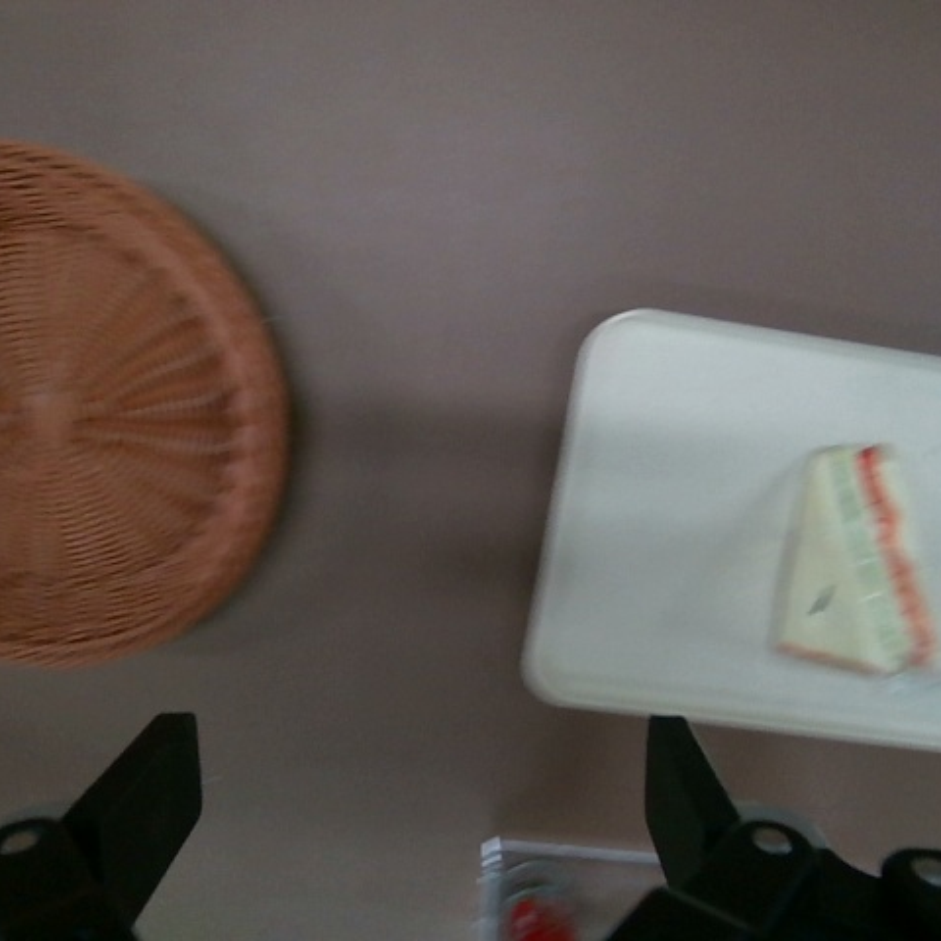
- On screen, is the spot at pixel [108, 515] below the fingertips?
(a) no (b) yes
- (a) no
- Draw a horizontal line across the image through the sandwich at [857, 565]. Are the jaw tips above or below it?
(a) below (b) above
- (a) below
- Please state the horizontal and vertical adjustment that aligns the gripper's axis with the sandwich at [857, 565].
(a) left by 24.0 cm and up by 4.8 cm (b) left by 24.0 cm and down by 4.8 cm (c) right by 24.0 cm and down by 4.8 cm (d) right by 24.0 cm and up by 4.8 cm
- (c) right by 24.0 cm and down by 4.8 cm
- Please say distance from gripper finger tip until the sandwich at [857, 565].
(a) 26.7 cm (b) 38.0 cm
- (b) 38.0 cm
